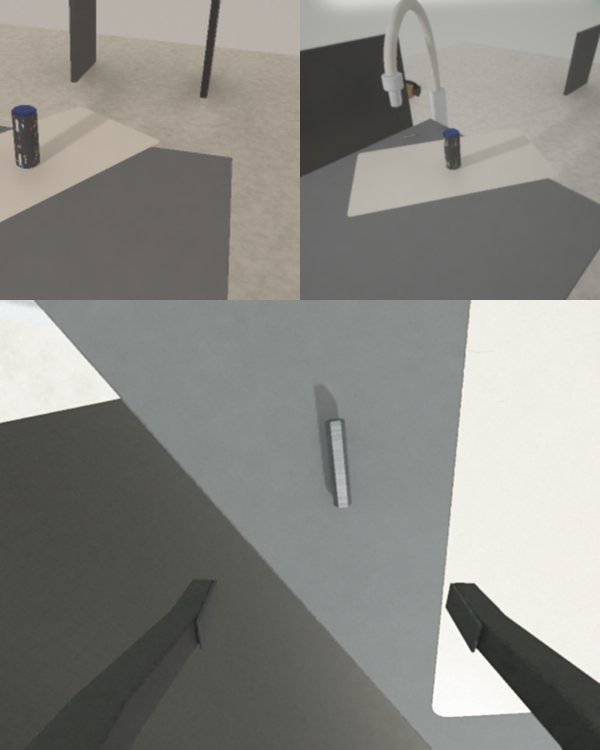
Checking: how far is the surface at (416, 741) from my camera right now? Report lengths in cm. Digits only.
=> 81.7
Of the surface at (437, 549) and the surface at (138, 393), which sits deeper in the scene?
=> surface at (437, 549)
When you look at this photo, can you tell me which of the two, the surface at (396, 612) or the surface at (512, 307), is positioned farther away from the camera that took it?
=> surface at (396, 612)
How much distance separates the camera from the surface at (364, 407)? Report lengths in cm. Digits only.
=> 16.7
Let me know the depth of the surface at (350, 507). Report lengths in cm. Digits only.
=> 18.9
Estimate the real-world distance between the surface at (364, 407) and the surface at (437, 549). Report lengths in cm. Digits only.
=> 9.1
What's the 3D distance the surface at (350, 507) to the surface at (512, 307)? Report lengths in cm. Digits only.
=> 11.2
